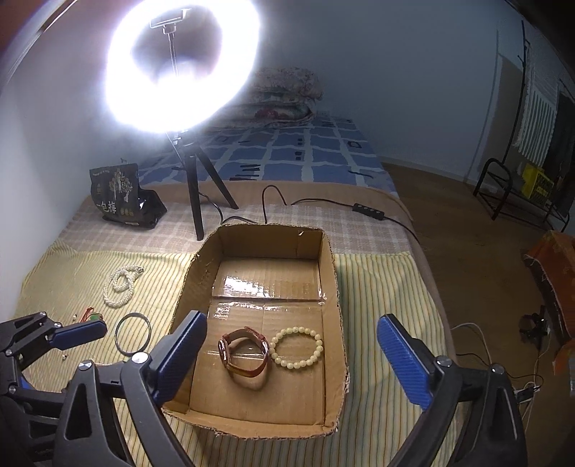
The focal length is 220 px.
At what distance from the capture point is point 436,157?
1404mm

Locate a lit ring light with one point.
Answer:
[183, 65]

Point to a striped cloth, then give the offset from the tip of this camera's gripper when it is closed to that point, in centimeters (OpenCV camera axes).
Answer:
[381,287], offset (13.6, 2.0, 18.1)

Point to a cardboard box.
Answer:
(334, 287)

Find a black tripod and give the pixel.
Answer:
[196, 190]

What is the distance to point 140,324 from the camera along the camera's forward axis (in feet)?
0.86

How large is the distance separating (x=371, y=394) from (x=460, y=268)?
0.91 m

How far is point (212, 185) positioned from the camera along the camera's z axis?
0.54 m

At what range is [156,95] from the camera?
0.25 m

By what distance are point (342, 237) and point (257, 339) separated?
0.24 metres

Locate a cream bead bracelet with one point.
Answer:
(296,347)

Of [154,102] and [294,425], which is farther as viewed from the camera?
[154,102]

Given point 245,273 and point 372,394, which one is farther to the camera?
point 245,273

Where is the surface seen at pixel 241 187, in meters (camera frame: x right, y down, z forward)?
(-0.119, -0.154, 0.521)

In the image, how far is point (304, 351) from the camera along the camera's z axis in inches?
9.67

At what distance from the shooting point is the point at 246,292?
0.30 m

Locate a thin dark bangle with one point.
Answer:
(132, 334)

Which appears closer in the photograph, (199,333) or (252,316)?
(199,333)

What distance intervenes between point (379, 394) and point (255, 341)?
165mm

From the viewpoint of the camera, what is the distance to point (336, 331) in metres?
0.22

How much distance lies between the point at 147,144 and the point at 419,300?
116.1cm

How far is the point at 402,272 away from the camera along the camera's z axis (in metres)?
0.33

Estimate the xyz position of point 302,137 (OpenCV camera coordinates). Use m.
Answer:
(0.057, -0.496, 0.882)
